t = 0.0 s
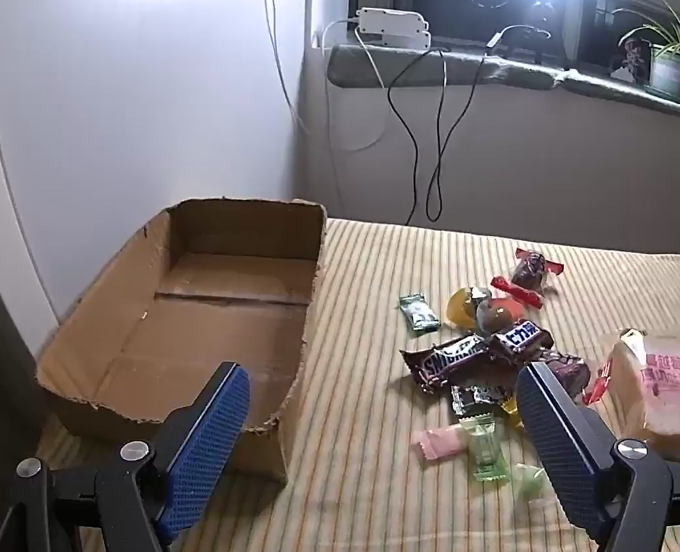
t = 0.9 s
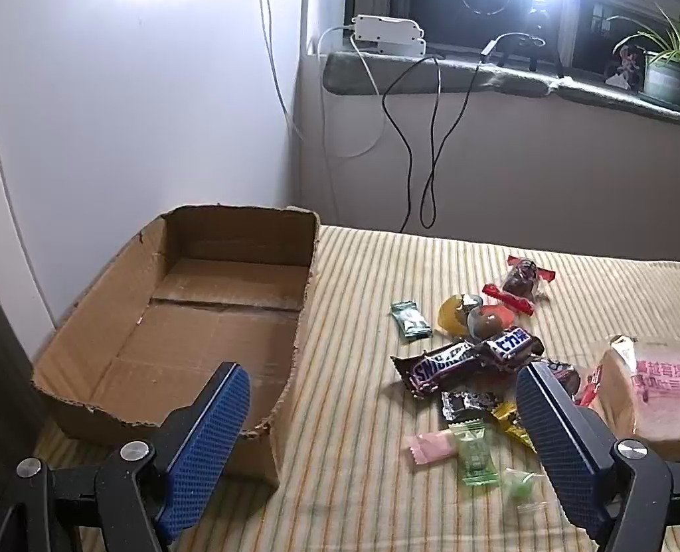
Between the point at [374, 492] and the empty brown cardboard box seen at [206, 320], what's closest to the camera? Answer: the point at [374, 492]
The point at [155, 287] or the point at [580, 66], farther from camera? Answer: the point at [580, 66]
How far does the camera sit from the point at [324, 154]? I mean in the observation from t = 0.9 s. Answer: 0.783 metres
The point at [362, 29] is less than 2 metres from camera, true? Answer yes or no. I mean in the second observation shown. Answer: yes
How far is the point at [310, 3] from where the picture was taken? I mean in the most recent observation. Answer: 0.642 metres
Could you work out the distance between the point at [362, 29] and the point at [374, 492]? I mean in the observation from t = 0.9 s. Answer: 0.769 metres
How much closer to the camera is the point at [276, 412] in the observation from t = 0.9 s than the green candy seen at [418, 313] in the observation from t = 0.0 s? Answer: 0.150 metres
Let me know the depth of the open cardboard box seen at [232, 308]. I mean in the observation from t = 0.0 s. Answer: 0.350 metres
